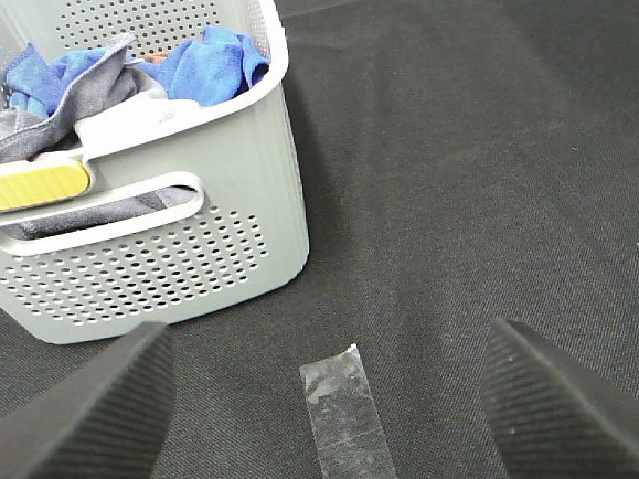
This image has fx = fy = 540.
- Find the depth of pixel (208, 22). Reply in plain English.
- From the lens, pixel (208, 22) is about 606 mm away.
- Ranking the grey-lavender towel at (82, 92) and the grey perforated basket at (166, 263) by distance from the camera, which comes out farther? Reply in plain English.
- From the camera's viewpoint, the farther of the grey-lavender towel at (82, 92) and the grey perforated basket at (166, 263) is the grey-lavender towel.
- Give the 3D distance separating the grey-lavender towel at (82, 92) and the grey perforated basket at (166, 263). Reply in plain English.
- The distance of the grey-lavender towel at (82, 92) from the grey perforated basket at (166, 263) is about 167 mm.
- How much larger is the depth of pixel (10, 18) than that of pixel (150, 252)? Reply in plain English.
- The depth gap between pixel (150, 252) and the farther pixel (10, 18) is 188 mm.
